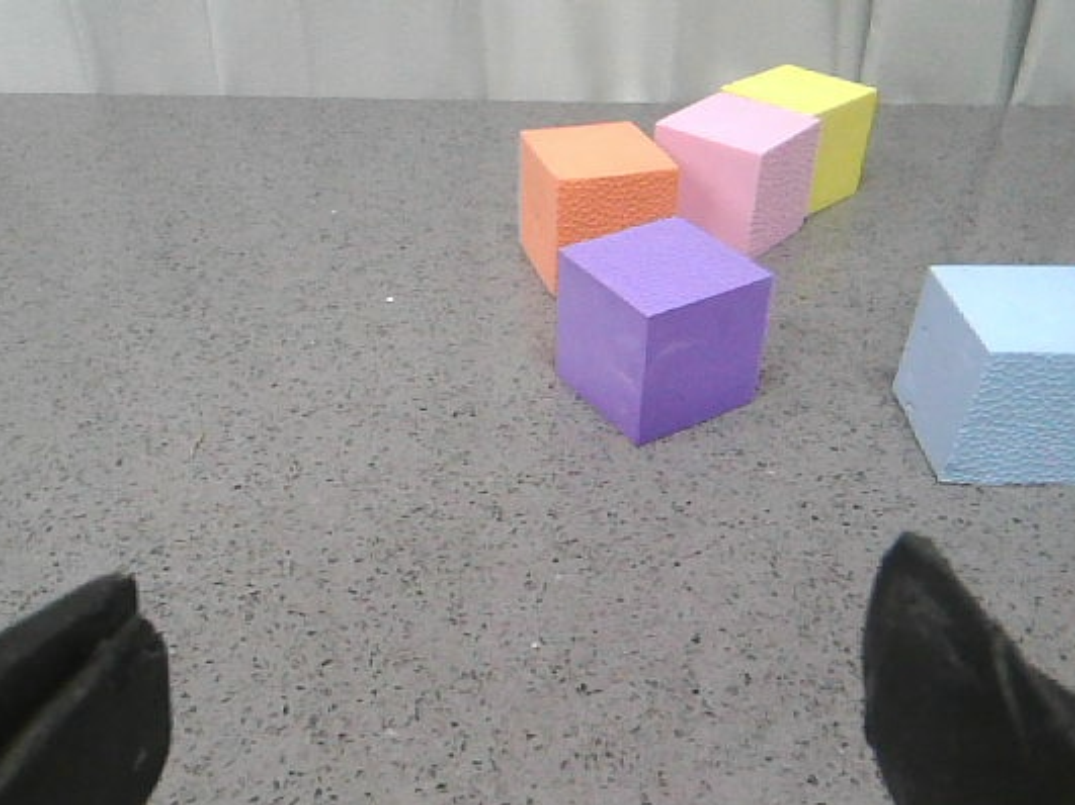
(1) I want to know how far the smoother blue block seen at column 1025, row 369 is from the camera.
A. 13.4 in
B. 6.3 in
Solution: A. 13.4 in
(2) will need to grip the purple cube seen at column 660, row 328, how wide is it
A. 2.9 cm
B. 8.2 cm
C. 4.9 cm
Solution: B. 8.2 cm
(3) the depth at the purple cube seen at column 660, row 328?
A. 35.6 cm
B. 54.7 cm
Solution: A. 35.6 cm
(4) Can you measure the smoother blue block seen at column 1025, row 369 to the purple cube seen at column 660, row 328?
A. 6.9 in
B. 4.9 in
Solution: B. 4.9 in
